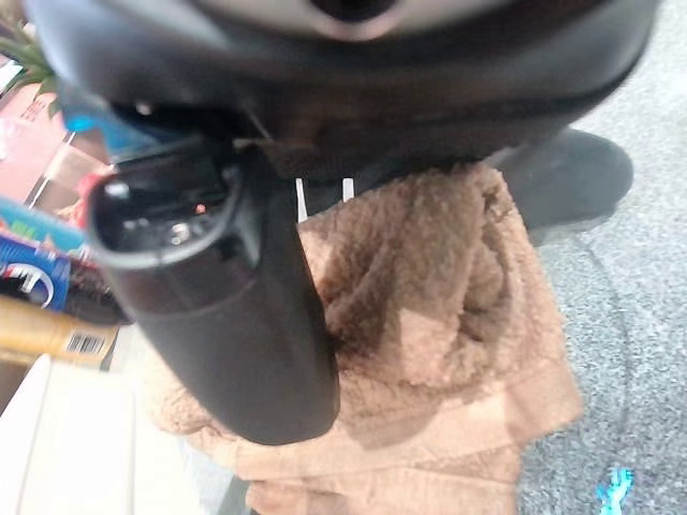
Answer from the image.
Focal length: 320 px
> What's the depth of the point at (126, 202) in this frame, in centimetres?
5.5 cm
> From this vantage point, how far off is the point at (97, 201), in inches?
2.2 in
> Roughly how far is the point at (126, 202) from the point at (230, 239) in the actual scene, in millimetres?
19 mm
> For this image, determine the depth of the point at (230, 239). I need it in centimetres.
5.4 cm
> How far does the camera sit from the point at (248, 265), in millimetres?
57 mm
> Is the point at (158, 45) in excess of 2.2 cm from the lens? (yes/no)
yes
